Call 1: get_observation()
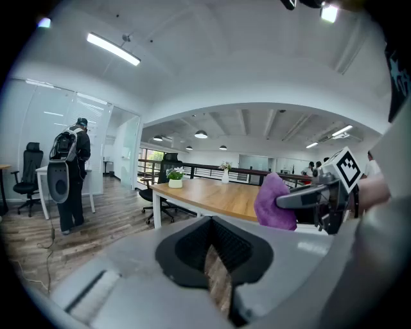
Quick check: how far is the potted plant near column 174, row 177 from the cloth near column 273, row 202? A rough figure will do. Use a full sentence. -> The vector from the potted plant near column 174, row 177 to the cloth near column 273, row 202 has a length of 0.8 meters.
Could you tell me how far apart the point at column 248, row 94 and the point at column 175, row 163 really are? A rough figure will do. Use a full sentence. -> The real-world distance between the point at column 248, row 94 and the point at column 175, row 163 is approximately 1.9 meters.
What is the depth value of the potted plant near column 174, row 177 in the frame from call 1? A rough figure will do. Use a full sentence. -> The distance from the camera to the potted plant near column 174, row 177 in the frame from call 1 comes out to 0.9 meters.
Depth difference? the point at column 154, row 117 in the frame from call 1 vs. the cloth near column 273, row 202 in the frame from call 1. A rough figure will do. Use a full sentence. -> The distance from the camera to the point at column 154, row 117 in the frame from call 1 minus the distance to the cloth near column 273, row 202 in the frame from call 1 comes out to 2.3 meters.
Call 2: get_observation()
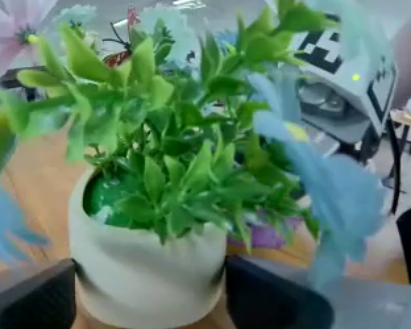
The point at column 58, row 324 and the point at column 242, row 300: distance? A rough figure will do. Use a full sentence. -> The point at column 58, row 324 and the point at column 242, row 300 are 0.1 meters apart.
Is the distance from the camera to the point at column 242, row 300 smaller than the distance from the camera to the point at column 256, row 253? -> yes
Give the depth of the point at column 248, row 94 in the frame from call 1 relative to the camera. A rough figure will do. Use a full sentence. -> The depth of the point at column 248, row 94 in the frame from call 1 is 1.4 meters.
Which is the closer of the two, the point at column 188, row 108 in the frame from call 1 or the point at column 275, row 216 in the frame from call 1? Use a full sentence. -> For the point at column 188, row 108 in the frame from call 1 versus the point at column 275, row 216 in the frame from call 1, closer to the camera is the point at column 275, row 216 in the frame from call 1.
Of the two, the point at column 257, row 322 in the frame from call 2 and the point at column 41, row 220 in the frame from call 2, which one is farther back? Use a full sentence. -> Comparing the point at column 41, row 220 in the frame from call 2 and the point at column 257, row 322 in the frame from call 2, the more distant object is the point at column 41, row 220 in the frame from call 2.
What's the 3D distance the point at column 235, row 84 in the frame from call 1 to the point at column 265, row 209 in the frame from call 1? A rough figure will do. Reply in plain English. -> Straight-line distance, the point at column 235, row 84 in the frame from call 1 to the point at column 265, row 209 in the frame from call 1: 2.2 meters.
